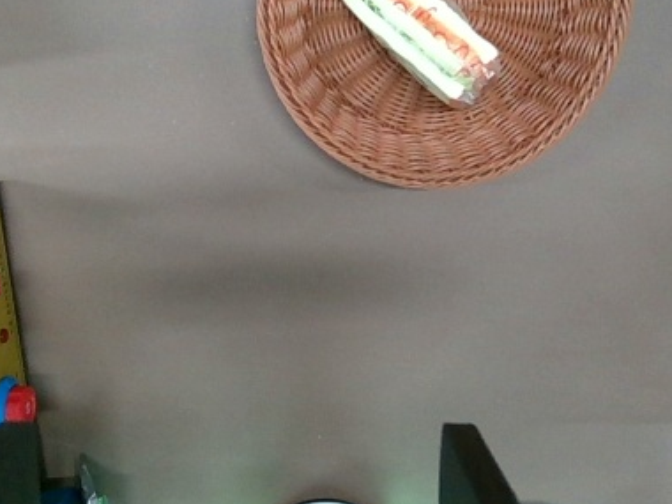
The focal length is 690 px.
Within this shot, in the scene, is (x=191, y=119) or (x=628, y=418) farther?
(x=628, y=418)

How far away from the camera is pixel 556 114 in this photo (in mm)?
577

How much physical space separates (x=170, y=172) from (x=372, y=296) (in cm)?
22.7

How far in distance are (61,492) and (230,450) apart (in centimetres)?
17.6

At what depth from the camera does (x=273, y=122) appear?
2.013 ft

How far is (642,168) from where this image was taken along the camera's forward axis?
2.112 ft

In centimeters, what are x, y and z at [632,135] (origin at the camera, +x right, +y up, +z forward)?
(26.8, 10.7, 63.2)

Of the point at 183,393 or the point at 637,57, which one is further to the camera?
the point at 183,393

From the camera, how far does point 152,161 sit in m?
0.62

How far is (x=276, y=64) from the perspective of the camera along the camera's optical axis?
550mm

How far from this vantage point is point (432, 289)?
0.68 metres

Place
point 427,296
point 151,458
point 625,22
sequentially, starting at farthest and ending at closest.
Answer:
point 151,458
point 427,296
point 625,22

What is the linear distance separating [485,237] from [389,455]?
10.09 inches

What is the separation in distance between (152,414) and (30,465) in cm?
59.4

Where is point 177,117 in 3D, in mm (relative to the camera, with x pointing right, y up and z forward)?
(-143, 122, 608)

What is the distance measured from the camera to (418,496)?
0.76 m

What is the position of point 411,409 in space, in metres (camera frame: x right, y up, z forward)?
(0.076, -0.161, 0.722)

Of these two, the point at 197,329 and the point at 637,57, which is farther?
the point at 197,329

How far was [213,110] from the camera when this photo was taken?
0.61m

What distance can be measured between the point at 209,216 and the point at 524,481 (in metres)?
0.44

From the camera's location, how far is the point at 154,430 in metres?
0.72

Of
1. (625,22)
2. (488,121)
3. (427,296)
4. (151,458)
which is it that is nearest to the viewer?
(625,22)

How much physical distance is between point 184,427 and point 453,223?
0.35 metres
